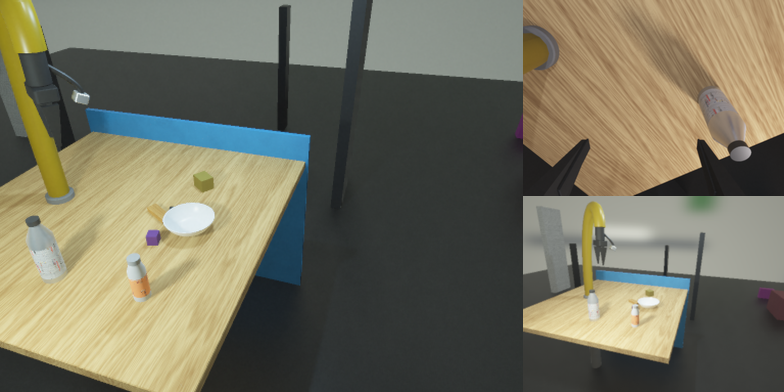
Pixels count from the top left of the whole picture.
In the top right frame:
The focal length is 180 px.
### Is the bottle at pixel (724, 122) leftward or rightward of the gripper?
Right

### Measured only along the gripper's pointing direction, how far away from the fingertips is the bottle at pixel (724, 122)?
16.5 centimetres

